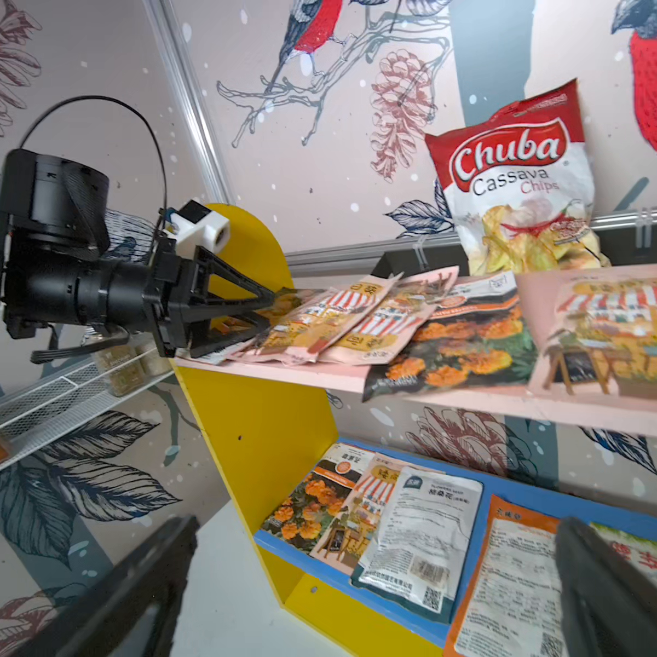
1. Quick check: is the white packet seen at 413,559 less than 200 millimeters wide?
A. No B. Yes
B.
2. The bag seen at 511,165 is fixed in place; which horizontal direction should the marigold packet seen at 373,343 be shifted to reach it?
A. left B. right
B.
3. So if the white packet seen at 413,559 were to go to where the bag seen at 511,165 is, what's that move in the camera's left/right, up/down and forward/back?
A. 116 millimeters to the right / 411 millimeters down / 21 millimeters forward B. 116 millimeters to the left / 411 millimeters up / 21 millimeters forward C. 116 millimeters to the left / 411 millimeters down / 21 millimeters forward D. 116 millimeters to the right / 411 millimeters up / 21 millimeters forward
D.
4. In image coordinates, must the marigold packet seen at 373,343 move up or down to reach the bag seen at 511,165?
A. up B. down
A.
